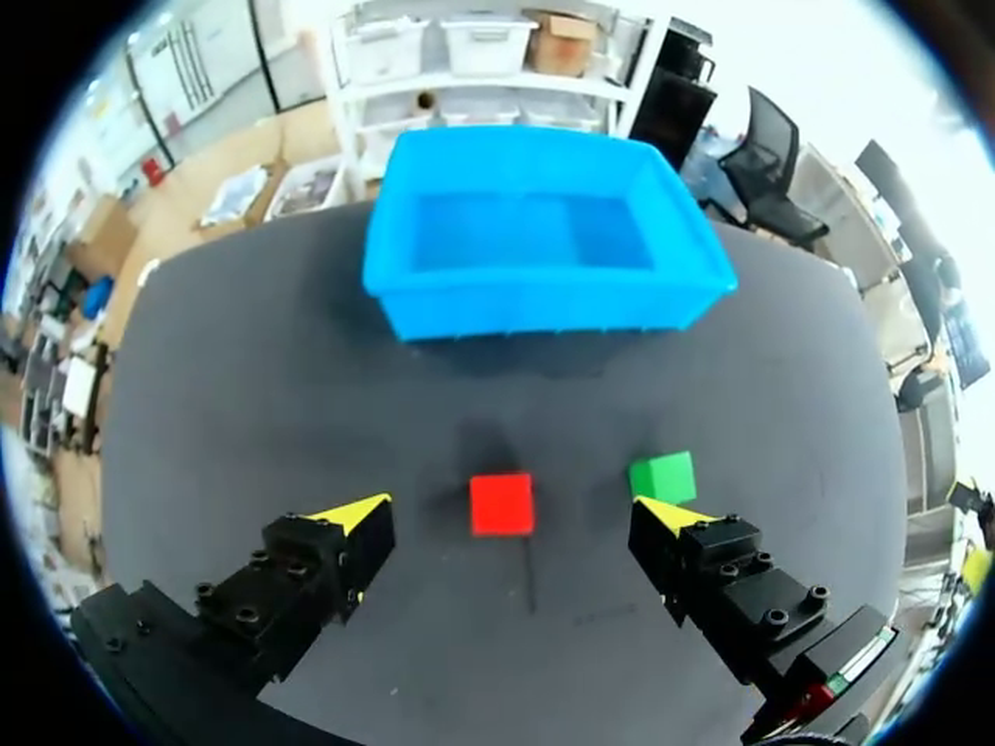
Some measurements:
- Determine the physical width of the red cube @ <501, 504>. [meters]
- 0.032m
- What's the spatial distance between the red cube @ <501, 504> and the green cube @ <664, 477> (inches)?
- 3.7in
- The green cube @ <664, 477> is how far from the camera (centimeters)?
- 17.0cm
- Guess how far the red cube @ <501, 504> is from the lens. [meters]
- 0.157m
